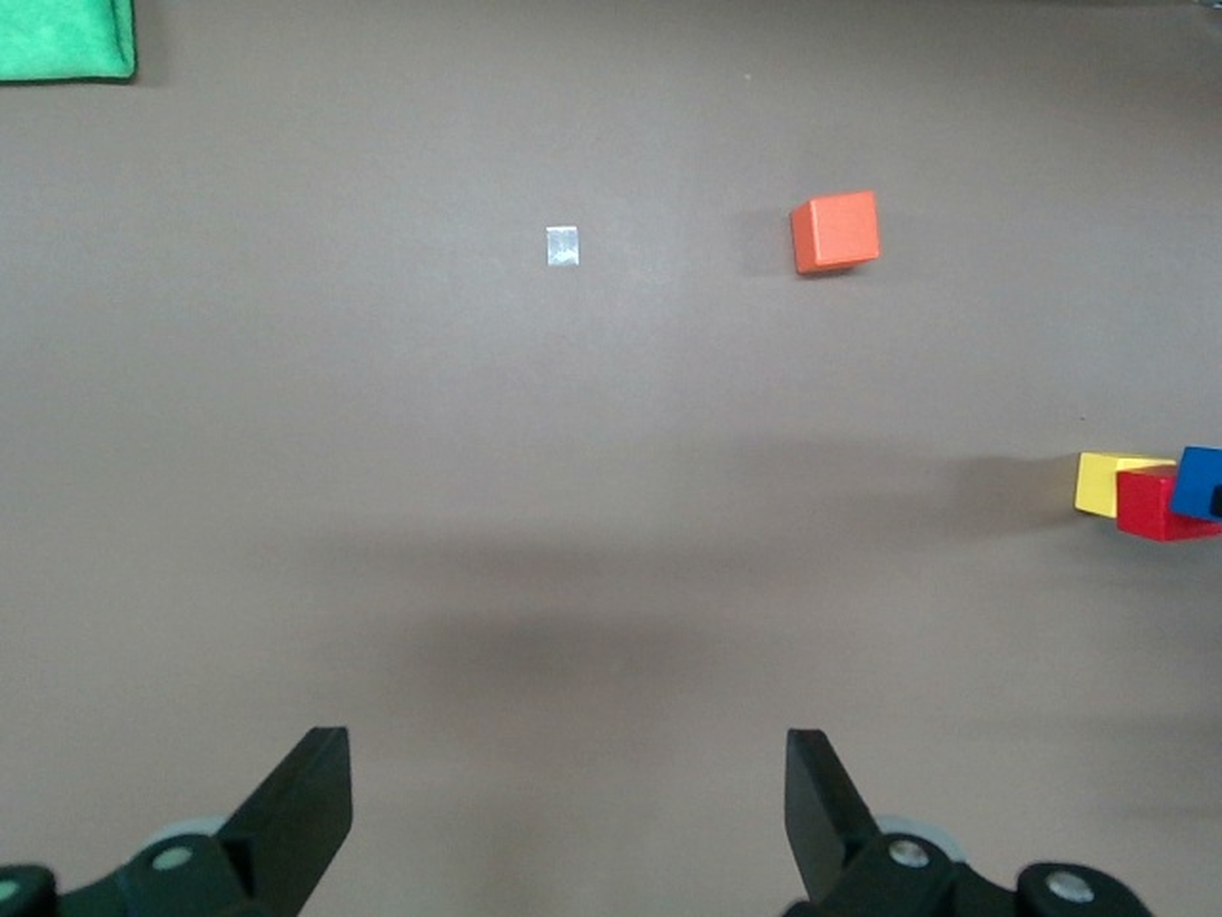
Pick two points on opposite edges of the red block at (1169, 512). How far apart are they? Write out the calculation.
Real span ≈ 5.8 cm
Endpoints: (1169, 467), (1169, 541)
Apparent span = 541 - 467 = 74 px
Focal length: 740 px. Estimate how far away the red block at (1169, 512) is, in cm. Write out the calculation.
Distance = focal length × real span / apparent span = 740 × 5.8 / 74 = 58.0 cm
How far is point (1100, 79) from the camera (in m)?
0.59
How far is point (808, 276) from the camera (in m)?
0.60
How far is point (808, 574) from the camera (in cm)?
63.2
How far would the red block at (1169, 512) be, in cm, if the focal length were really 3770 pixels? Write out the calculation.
Distance = focal length × real span / apparent span = 3770 × 5.8 / 74 = 295.5 cm
